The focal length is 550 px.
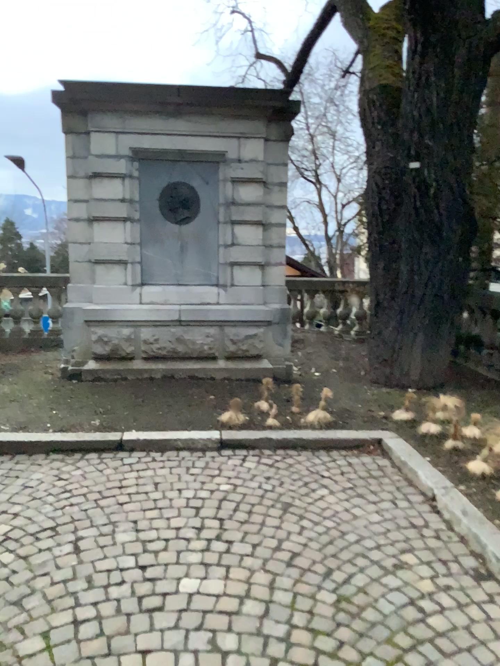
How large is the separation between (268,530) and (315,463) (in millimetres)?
1006

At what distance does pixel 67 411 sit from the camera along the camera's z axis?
4.42m

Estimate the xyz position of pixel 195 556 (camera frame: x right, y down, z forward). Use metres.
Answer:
(-0.26, 1.10, 2.63)

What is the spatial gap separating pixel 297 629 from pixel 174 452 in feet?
6.29

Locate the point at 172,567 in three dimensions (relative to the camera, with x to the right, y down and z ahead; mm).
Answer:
(-356, 1117, 2545)

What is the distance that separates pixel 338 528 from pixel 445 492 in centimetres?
69

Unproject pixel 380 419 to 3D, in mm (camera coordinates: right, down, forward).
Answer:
(1052, 748, 4414)

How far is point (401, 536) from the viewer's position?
9.61 feet

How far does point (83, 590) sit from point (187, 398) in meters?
2.49

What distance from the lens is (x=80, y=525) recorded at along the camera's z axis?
9.53 feet

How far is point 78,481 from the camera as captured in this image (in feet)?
11.3

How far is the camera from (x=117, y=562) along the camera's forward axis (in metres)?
2.58

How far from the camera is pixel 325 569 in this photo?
259cm

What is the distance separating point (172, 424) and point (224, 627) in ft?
7.32

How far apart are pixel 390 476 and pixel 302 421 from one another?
95 centimetres

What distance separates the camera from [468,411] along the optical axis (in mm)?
4184

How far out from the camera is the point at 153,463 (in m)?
3.75

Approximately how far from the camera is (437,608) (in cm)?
234
